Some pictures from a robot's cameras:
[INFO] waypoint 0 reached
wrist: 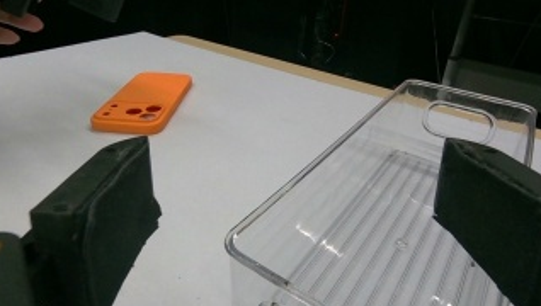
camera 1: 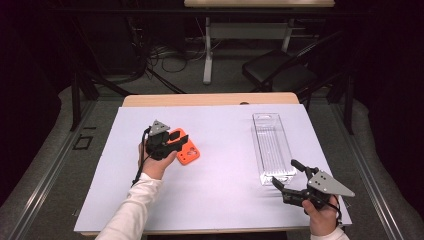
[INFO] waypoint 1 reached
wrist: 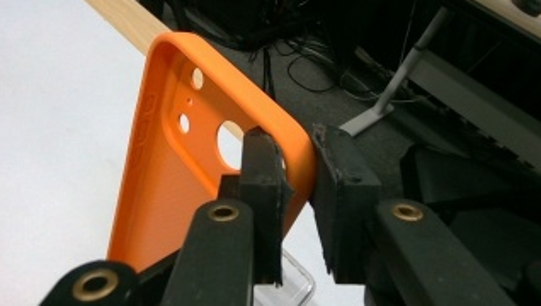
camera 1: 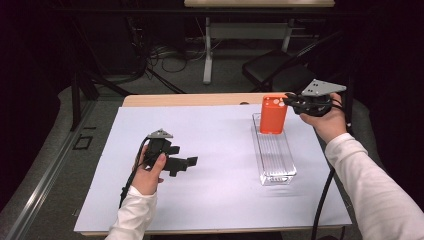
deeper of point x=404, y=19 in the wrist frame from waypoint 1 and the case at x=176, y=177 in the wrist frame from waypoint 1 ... Point x=404, y=19 in the wrist frame from waypoint 1
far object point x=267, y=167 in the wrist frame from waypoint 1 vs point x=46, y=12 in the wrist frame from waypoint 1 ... Point x=46, y=12 in the wrist frame from waypoint 1
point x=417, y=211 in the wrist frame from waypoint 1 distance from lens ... 0.070 m
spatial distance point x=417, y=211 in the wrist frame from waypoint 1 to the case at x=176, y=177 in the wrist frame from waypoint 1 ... 0.086 m
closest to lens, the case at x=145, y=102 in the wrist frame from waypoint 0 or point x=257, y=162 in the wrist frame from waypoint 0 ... Point x=257, y=162 in the wrist frame from waypoint 0
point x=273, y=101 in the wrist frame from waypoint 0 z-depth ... 0.457 m
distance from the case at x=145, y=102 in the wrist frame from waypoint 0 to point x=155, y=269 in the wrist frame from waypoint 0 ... 0.226 m
